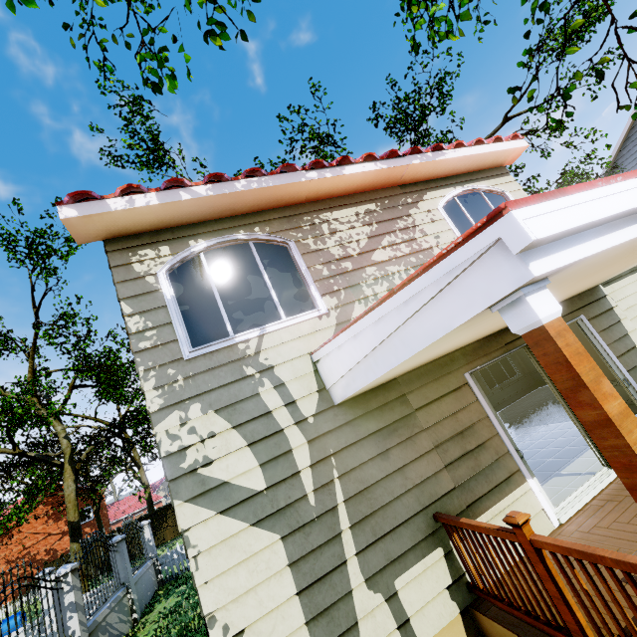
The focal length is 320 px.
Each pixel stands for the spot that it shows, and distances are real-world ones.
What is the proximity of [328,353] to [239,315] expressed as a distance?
4.73 ft

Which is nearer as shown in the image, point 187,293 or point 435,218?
point 187,293

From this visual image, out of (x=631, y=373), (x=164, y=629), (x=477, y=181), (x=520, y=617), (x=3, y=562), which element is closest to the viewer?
(x=520, y=617)

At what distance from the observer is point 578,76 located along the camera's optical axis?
4.00m

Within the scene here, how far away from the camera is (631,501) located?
3.86m

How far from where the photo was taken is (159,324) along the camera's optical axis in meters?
3.98

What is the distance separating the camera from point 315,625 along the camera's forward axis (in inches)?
123

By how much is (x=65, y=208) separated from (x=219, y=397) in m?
2.93

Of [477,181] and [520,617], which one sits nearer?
[520,617]

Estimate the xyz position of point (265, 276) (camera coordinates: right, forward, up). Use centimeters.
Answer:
(-78, 465, 62)

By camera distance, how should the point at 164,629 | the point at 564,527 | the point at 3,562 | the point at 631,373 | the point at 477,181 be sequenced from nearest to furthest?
the point at 564,527 < the point at 631,373 < the point at 477,181 < the point at 164,629 < the point at 3,562

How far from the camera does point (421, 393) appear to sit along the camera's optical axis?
14.4ft

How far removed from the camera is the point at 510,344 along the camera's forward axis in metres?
5.11

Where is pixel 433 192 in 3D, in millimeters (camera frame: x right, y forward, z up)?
(2253, 6242, 2468)

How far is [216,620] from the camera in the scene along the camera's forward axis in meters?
2.97

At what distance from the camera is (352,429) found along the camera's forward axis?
3.98 m

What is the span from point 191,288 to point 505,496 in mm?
4911

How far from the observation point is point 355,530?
3.53 meters

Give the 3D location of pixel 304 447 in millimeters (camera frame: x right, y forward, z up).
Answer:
(-171, 3771, -1526)

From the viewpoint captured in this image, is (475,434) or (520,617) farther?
(475,434)

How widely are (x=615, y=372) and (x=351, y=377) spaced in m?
5.09

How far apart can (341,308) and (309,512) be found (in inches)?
103

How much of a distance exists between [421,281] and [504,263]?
525 millimetres
